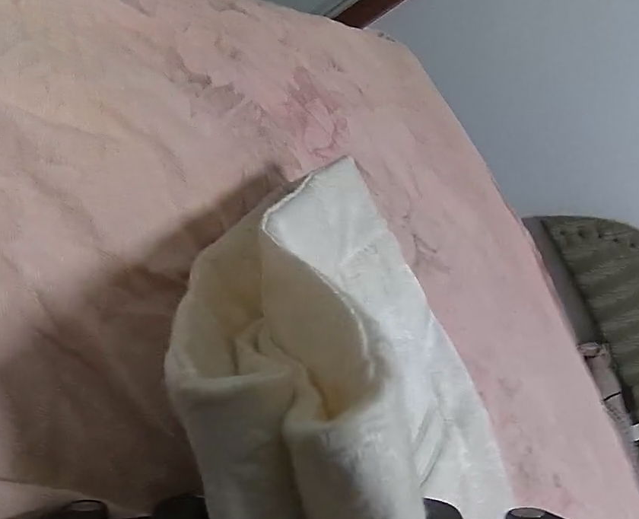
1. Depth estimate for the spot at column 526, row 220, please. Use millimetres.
The camera is 1600 millimetres from the spot at column 526, row 220.
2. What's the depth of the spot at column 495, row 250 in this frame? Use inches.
It's roughly 23.8 inches from the lens.
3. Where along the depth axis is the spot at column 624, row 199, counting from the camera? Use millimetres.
That's 1477 millimetres.
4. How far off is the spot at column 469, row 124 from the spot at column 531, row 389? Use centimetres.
It's about 125.2 centimetres.
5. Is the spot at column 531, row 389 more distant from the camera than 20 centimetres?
Yes
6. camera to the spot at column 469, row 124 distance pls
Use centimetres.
Somewhere near 161.5 centimetres.
